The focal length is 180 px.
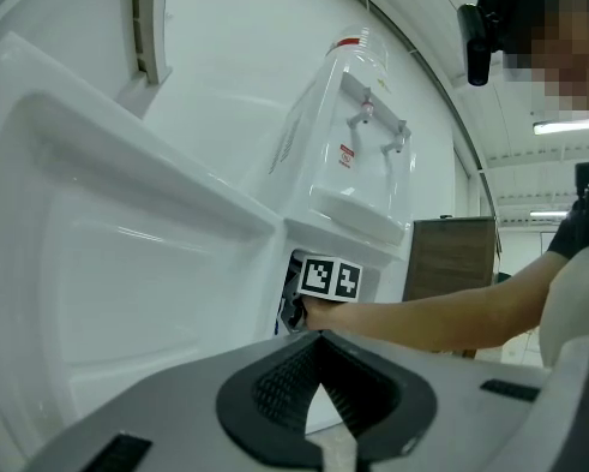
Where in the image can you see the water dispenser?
(348, 165)

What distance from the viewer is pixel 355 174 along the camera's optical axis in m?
0.337

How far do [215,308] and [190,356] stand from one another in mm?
64

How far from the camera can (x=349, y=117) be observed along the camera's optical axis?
13.29 inches

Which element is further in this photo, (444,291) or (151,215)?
(444,291)

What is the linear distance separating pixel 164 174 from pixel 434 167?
1.777 metres

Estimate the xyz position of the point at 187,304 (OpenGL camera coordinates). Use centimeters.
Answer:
(-11.3, -7.0, -17.1)

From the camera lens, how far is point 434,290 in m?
0.768

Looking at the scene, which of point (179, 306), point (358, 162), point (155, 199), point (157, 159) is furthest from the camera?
point (358, 162)

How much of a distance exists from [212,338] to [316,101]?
1.335 ft

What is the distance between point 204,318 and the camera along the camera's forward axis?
0.622ft

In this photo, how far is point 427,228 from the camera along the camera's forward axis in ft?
2.919

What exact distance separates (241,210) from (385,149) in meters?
0.384

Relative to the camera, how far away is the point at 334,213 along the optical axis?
0.263 m

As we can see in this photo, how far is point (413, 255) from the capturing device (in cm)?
93.0

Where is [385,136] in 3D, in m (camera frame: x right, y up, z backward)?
(0.222, 0.253, -0.387)

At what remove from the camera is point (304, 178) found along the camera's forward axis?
25.4 centimetres

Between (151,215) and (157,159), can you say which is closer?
(157,159)
